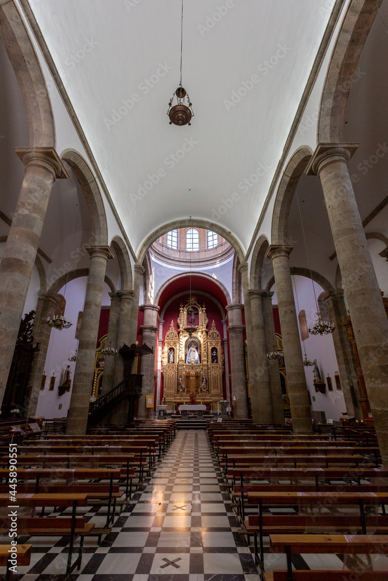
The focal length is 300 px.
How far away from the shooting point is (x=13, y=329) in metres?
4.59

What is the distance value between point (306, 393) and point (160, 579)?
622 centimetres

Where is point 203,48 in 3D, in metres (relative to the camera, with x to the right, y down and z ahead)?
(0.23, -5.75, 7.14)

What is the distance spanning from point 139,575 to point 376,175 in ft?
34.8

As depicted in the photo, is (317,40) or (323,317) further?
(323,317)

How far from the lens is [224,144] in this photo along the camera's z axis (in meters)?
9.74

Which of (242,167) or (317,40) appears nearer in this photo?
(317,40)

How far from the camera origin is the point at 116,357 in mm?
11547

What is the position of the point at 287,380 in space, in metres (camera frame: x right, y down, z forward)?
(2.50, 2.40, 8.03)

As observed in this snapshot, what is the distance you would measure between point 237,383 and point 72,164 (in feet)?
43.5

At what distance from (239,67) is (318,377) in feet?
48.4

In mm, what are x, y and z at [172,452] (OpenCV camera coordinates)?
(-563, 4238, 7867)

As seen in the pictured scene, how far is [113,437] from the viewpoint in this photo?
5.82 m

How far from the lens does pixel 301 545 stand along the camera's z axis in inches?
61.9

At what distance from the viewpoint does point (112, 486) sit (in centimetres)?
317

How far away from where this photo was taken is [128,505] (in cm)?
379

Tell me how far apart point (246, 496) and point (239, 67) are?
8.82 meters

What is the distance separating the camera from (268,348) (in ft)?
39.8

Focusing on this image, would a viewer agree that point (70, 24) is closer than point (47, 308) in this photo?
Yes

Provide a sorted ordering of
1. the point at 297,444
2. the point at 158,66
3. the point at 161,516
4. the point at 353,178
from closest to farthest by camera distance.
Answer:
1. the point at 161,516
2. the point at 297,444
3. the point at 158,66
4. the point at 353,178

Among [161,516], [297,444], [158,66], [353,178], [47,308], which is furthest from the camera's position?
[47,308]

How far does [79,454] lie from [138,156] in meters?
8.55

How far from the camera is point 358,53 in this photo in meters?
5.24
